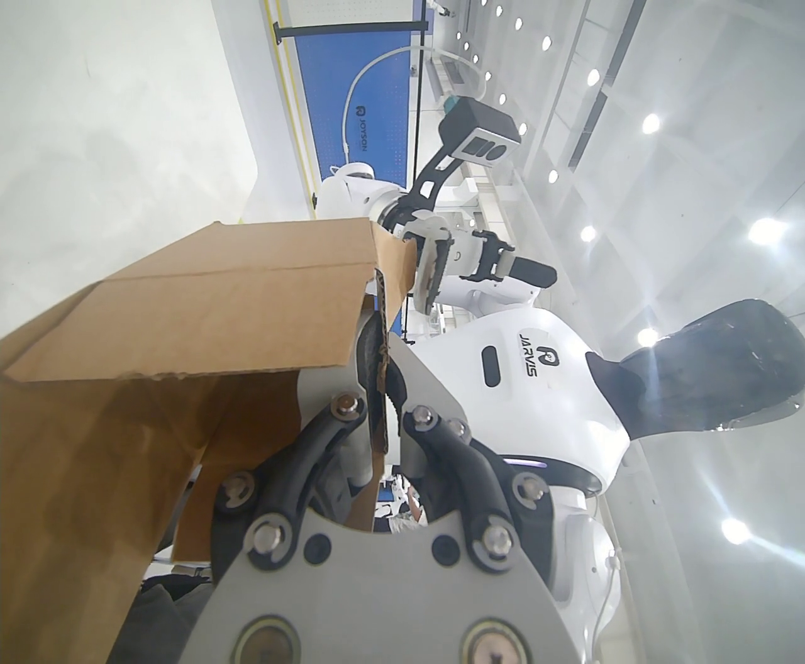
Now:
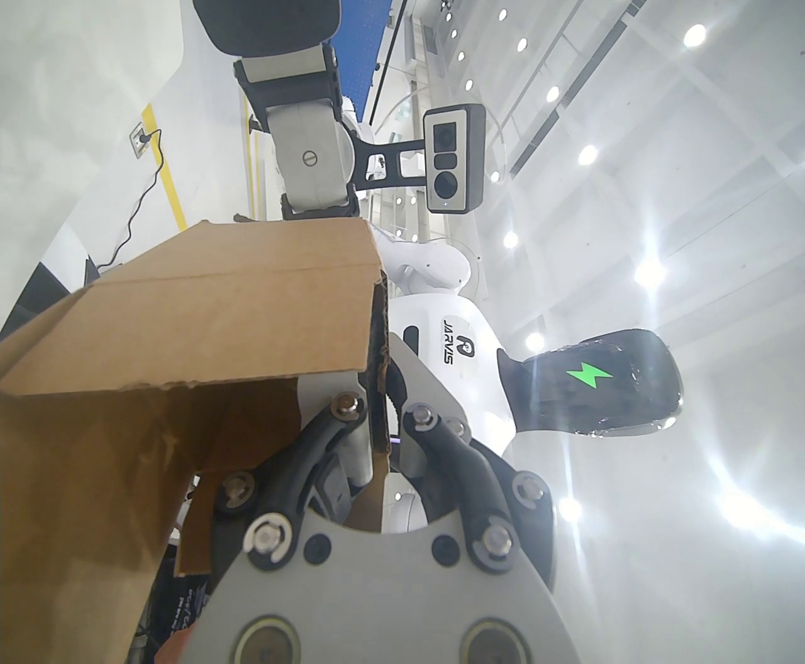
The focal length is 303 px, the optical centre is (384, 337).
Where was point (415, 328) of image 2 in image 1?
[492, 348]
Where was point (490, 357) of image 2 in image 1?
[579, 362]
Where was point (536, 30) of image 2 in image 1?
[556, 25]
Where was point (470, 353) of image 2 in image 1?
[554, 362]
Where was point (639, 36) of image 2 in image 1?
out of view
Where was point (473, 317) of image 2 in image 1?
[551, 325]
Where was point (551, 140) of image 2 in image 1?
[606, 121]
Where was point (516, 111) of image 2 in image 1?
[559, 106]
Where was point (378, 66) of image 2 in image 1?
[411, 114]
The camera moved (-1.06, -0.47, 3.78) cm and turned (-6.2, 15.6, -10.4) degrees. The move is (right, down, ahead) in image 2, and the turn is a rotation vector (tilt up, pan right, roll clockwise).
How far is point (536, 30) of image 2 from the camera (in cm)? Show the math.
Match in image 1: (556, 25)
Lens distortion: too large to triangulate
Depth ≈ 429.6 cm
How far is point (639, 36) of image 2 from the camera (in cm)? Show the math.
Match in image 1: out of view, so can't triangulate
Depth ≈ 316.0 cm
